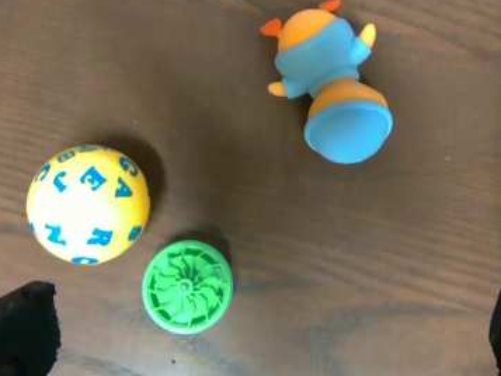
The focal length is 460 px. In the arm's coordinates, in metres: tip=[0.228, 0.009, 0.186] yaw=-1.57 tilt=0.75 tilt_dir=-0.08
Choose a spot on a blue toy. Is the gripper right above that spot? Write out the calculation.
Blue toy: pixel (323, 54)
Where the gripper would land: (242, 291)
Offset right in the image: about 0.046 m
Offset up in the image: about 0.142 m
Image right, in the arm's axes = (cos(yaw), sin(yaw)) = (cos(-1.57), sin(-1.57)) = (0.001, -1.000)
Image up, in the arm's axes = (-sin(yaw), cos(yaw)) = (1.000, 0.001)
Move = offset right * image right + offset up * image up = 0.046 * (0.001, -1.000) + 0.142 * (1.000, 0.001) = (0.142, -0.046) m
Goal = tip + move = (0.228, 0.009) + (0.142, -0.046) = (0.370, -0.037) m
Length of the move = sqrt(0.142^2 + (-0.046)^2) = 0.149 m
Lined up (within 0.02 m)? 0.149 >= 0.02, so no
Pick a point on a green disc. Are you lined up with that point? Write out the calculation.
Green disc: pixel (188, 281)
Where the gripper would land: (242, 291)
Offset right in the image: about -0.031 m
Offset up in the image: about 0.006 m
Image right, in the arm's axes = (cos(yaw), sin(yaw)) = (cos(-1.57), sin(-1.57)) = (0.001, -1.000)
Image up, in the arm's axes = (-sin(yaw), cos(yaw)) = (1.000, 0.001)
Move = offset right * image right + offset up * image up = -0.031 * (0.001, -1.000) + 0.006 * (1.000, 0.001) = (0.006, 0.031) m
Goal = tip + move = (0.228, 0.009) + (0.006, 0.031) = (0.234, 0.040) m
Length of the move = sqrt(0.006^2 + 0.031^2) = 0.032 m
Lined up (within 0.02 m)? 0.032 >= 0.02, so no
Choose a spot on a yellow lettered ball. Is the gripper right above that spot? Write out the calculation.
Yellow lettered ball: pixel (89, 197)
Where the gripper would land: (242, 291)
Offset right in the image: about -0.081 m
Offset up in the image: about 0.046 m
Image right, in the arm's axes = (cos(yaw), sin(yaw)) = (cos(-1.57), sin(-1.57)) = (0.001, -1.000)
Image up, in the arm's axes = (-sin(yaw), cos(yaw)) = (1.000, 0.001)
Move = offset right * image right + offset up * image up = -0.081 * (0.001, -1.000) + 0.046 * (1.000, 0.001) = (0.046, 0.081) m
Goal = tip + move = (0.228, 0.009) + (0.046, 0.081) = (0.274, 0.090) m
Length of the move = sqrt(0.046^2 + 0.081^2) = 0.093 m
Lined up (within 0.02 m)? 0.093 >= 0.02, so no
